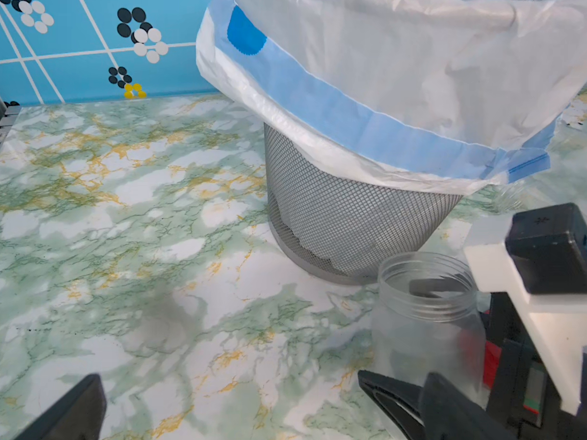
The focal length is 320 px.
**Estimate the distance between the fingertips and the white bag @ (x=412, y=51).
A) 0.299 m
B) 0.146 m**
B) 0.146 m

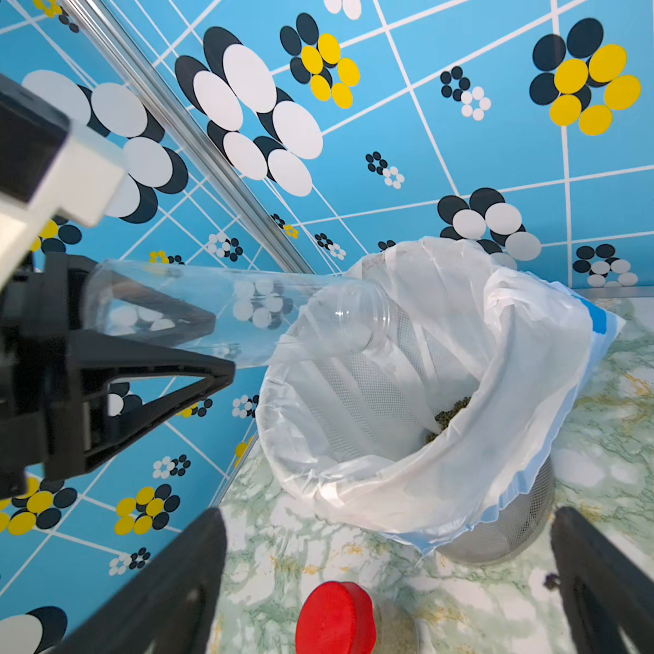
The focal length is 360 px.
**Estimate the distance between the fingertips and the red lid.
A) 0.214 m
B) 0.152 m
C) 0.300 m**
C) 0.300 m

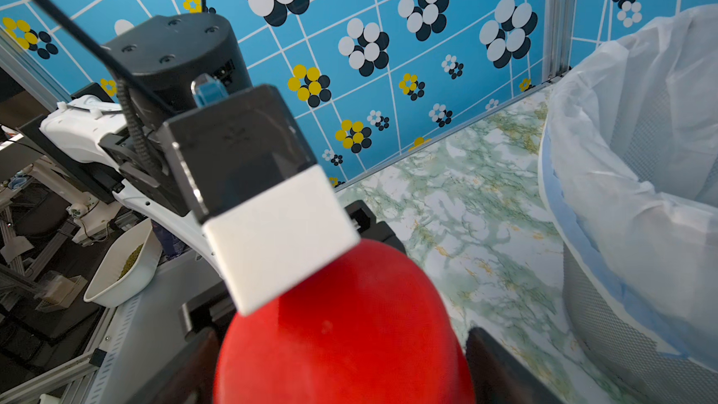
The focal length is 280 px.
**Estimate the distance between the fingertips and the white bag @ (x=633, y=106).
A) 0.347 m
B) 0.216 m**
A) 0.347 m

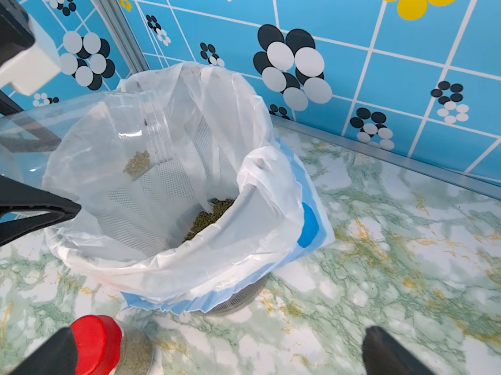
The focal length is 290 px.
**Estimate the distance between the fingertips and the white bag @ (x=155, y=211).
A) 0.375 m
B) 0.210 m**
A) 0.375 m

